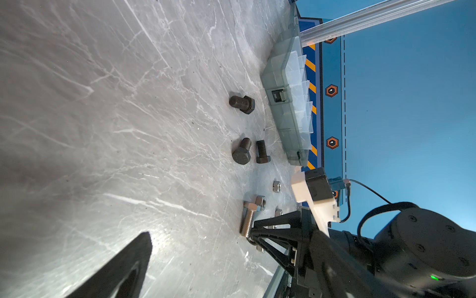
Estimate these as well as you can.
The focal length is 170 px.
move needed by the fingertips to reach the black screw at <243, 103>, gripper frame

0.021 m right; 0.029 m up; 0.187 m forward

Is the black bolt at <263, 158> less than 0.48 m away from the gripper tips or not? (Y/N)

Y

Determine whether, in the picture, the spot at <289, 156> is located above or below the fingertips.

above

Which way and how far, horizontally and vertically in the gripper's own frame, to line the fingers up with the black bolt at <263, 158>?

0.062 m right; 0.070 m down

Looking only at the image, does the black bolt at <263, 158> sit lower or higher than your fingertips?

higher

